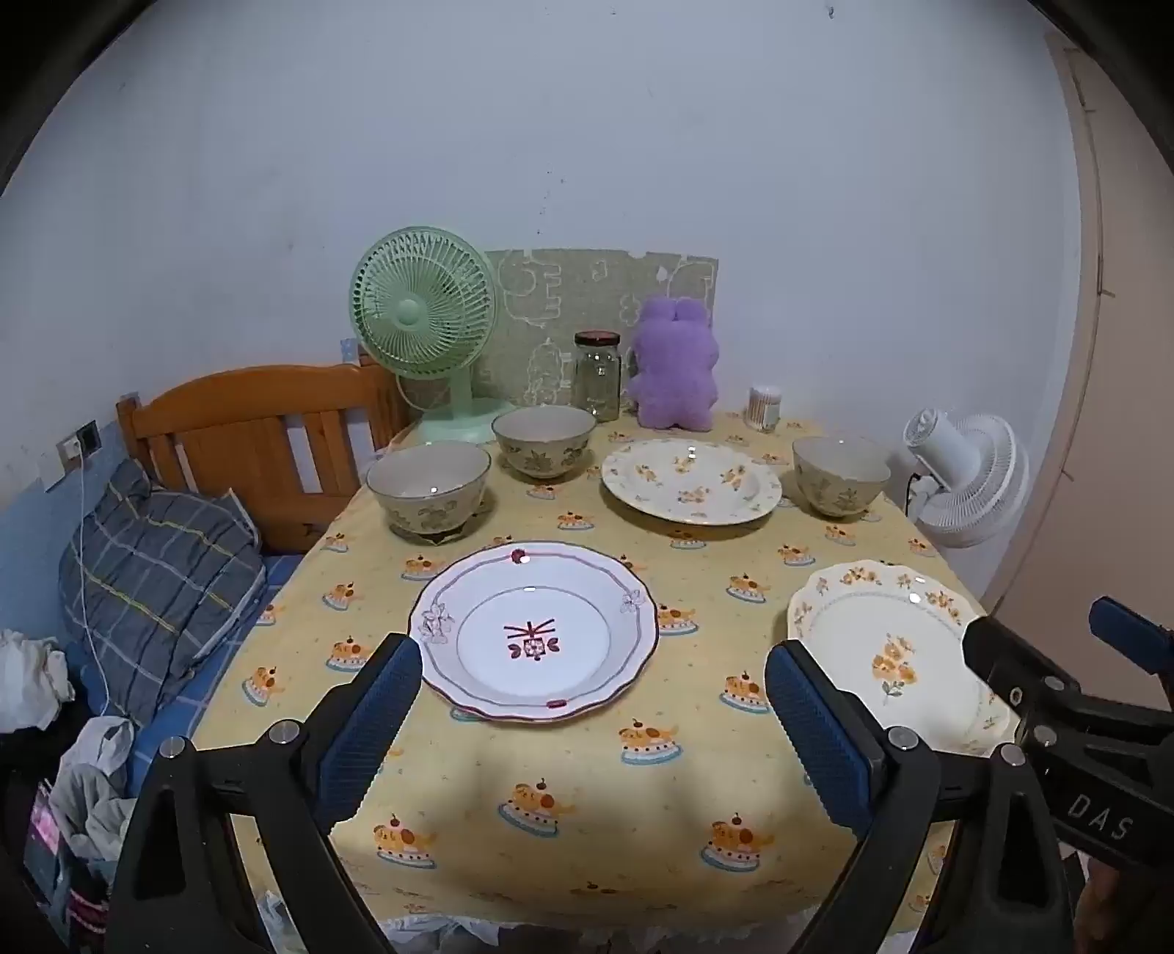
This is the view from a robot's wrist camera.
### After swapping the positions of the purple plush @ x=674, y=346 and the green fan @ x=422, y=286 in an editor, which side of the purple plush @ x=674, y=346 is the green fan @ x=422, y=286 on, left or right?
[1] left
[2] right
2

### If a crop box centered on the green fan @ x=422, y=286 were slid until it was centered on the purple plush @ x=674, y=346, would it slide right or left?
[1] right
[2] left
1

